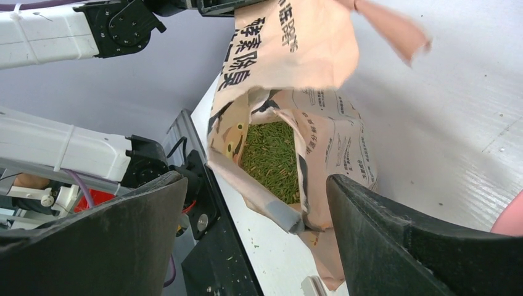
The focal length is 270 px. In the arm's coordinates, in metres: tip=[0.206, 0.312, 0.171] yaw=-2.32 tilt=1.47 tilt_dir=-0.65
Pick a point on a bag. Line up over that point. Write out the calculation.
Bag: at (291, 58)
Where the gripper would land: (384, 233)
Offset right in the picture ≈ 0.025 m, after correcting for the viewing angle (in raw pixels, the point is left of the landing spot)
Offset up in the picture ≈ 0.091 m
Picture right, in the arm's axes = (cos(yaw), sin(yaw)) = (cos(-2.32), sin(-2.32)) = (-0.681, -0.732)
Picture up, in the arm's axes = (-sin(yaw), cos(yaw)) = (0.732, -0.681)
Move = offset right · picture right + offset up · picture up = 0.025 · (-0.681, -0.732) + 0.091 · (0.732, -0.681) = (0.050, -0.080) m
Goal = tip + move = (0.206, 0.312) + (0.050, -0.080) = (0.256, 0.232) m
Distance to move = √(0.050² + (-0.080)²) = 0.094 m
Already lined up (within 0.02 m)? 0.094 ≥ 0.02, so no
